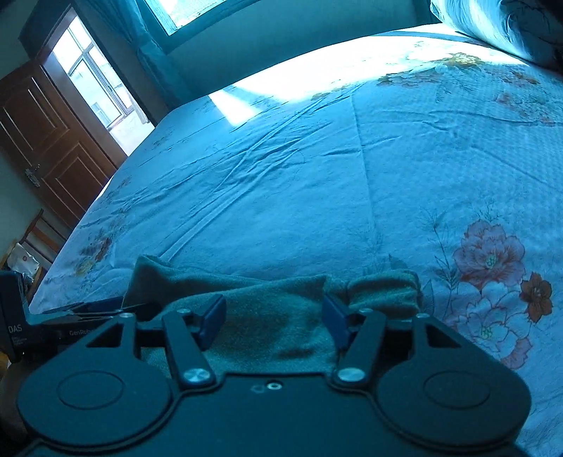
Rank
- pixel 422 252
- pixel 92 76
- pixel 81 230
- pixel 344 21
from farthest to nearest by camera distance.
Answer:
pixel 92 76
pixel 344 21
pixel 81 230
pixel 422 252

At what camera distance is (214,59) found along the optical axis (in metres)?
1.355

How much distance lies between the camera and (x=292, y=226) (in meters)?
0.256

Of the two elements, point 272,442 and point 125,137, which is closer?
point 272,442

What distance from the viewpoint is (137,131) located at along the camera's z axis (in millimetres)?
3409

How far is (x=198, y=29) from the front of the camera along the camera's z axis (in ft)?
4.006

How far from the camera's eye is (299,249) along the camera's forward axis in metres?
0.232

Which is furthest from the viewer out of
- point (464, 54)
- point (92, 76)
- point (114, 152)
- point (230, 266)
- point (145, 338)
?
point (92, 76)

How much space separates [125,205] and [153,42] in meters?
1.431

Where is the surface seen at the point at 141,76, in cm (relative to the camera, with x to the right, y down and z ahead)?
(-95.9, -116.2, 140.7)

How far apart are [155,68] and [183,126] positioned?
0.912 m

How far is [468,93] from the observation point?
0.878 ft

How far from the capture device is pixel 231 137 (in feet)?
1.630

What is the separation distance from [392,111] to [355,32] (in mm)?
1333

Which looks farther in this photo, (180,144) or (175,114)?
(175,114)

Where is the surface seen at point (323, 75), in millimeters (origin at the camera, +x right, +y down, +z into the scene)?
(115, -408, 547)

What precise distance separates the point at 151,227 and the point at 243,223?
21.5 centimetres

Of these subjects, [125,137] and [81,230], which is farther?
[125,137]

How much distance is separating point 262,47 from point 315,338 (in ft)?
5.447

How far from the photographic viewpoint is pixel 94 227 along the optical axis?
24.09 inches

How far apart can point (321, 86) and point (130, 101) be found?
3.966 metres

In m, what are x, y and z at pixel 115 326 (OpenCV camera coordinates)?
(-0.058, 0.031, 0.077)

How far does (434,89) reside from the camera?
30.7 cm
